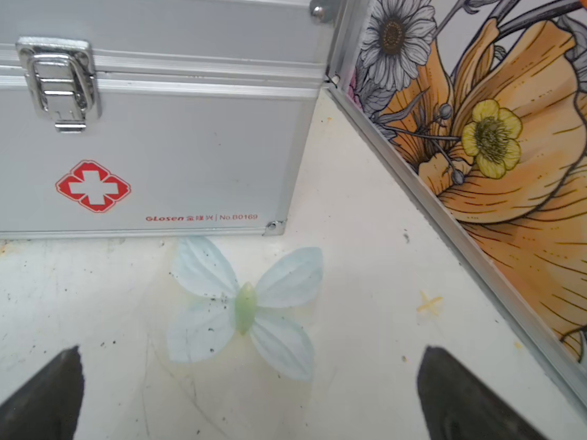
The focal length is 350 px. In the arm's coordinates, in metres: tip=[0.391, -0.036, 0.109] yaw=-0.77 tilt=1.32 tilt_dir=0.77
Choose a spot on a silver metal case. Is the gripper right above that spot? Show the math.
Silver metal case: at (31, 152)
Going straight down, the gripper lands: below the image
Error right in the image ≈ -0.114 m
Error up in the image ≈ 0.111 m
Image right, in the arm's axes = (cos(yaw), sin(yaw)) = (cos(-0.77), sin(-0.77)) = (0.718, -0.696)
Image up, in the arm's axes = (-sin(yaw), cos(yaw)) = (0.696, 0.718)
Move = error right · image right + error up · image up = -0.114 · (0.718, -0.696) + 0.111 · (0.696, 0.718) = (-0.005, 0.159) m
Goal = tip + move = (0.391, -0.036) + (-0.005, 0.159) = (0.386, 0.123) m
Distance to move = √((-0.005)² + 0.159²) = 0.159 m
Lined up (within 0.02 m)? 0.159 ≥ 0.02, so no
